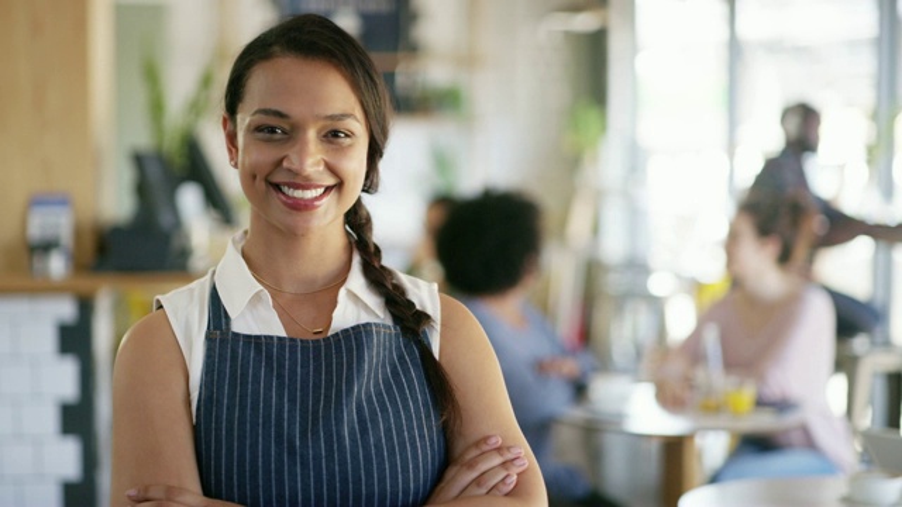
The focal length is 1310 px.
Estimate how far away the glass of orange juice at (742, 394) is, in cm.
402.0
